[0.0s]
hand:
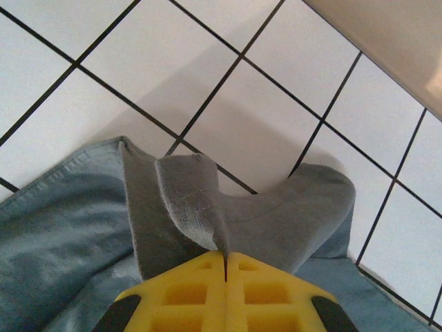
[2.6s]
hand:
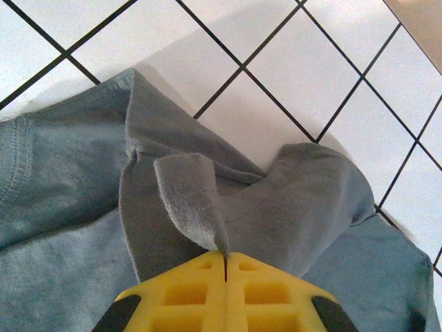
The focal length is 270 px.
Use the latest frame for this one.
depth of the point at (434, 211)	307 mm
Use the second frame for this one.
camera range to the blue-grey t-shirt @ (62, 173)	183 mm
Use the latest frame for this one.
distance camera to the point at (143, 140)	190 mm
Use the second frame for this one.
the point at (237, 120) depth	237 mm
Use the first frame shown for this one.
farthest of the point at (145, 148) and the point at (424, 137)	The point at (424, 137)
